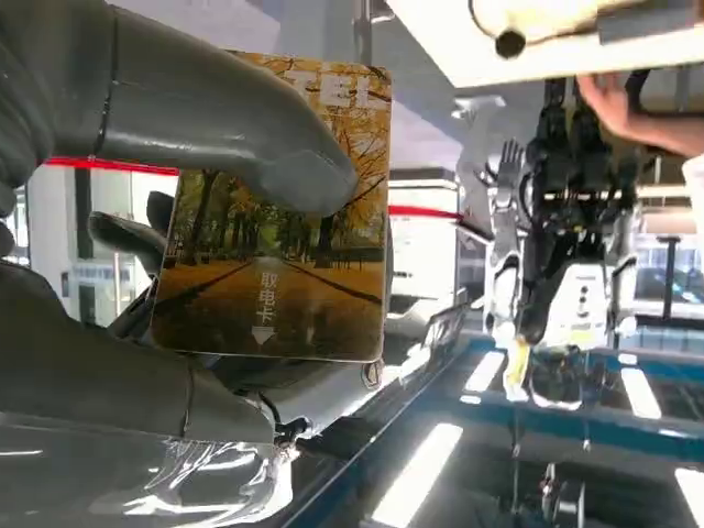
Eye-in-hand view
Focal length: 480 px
So how far away from us is the spot at pixel <569, 373> in this picture in metres?

2.10 m

So how far away from us is the spot at pixel <582, 310> in this picture in metres?

1.99 m

So how far away from us is the spot at pixel <516, 281> in this picture in metres?

2.03 m

So how far away from us is the spot at pixel <598, 157> in this picture in metres?

2.08 m

